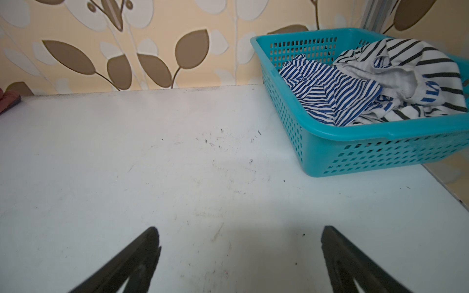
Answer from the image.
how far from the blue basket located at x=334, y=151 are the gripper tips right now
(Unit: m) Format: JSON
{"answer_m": 0.137}
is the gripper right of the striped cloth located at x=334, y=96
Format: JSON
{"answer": false}
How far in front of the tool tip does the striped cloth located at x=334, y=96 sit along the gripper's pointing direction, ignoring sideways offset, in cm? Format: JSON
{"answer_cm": 24.6}
